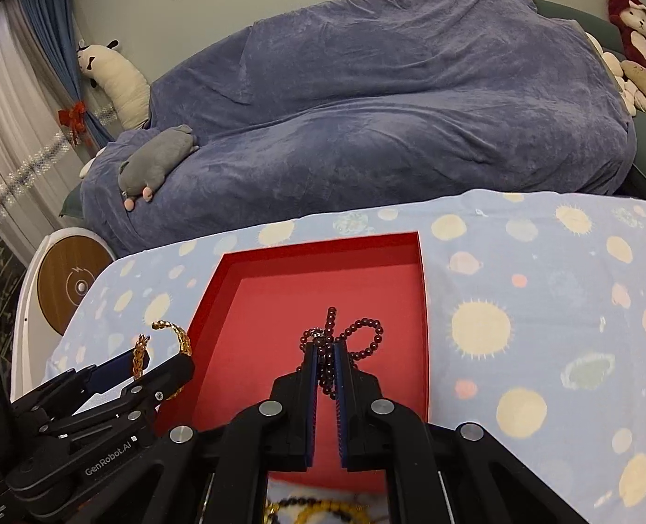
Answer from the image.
Question: Report the depth value at the worktop seen at (557, 294). Report lengths in mm. Return JSON.
Answer: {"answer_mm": 229}

Question: what depth is the spot at (496, 248) at
Report lengths in mm. Return JSON.
Answer: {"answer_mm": 298}

Question: which is deeper the spot at (389, 117) or the spot at (161, 401)
Return JSON.
Answer: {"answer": "spot at (389, 117)"}

Question: Between the spot at (569, 350) and the spot at (109, 130), what's closest to the camera? Return JSON.
Answer: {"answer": "spot at (569, 350)"}

